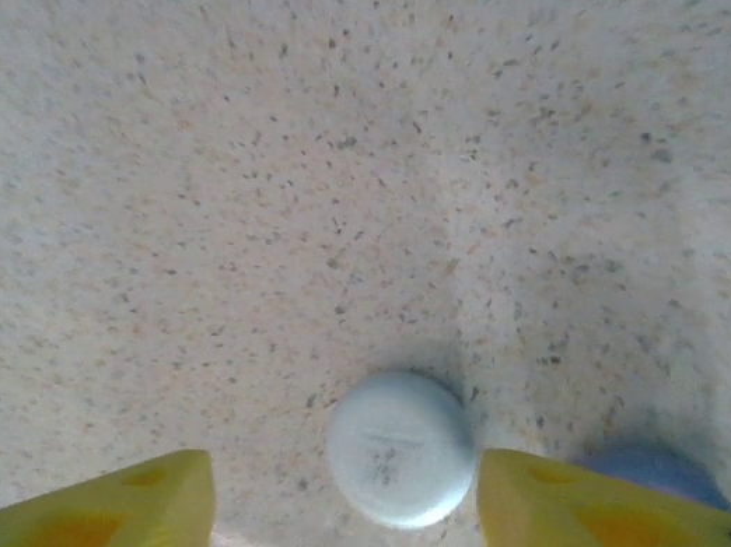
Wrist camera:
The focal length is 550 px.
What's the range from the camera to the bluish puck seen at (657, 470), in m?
0.15 m
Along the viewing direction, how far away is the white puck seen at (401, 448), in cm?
17 cm
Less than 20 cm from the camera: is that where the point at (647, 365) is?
yes
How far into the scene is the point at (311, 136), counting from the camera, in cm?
21 cm
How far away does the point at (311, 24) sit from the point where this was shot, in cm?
21 cm
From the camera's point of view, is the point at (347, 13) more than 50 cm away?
no
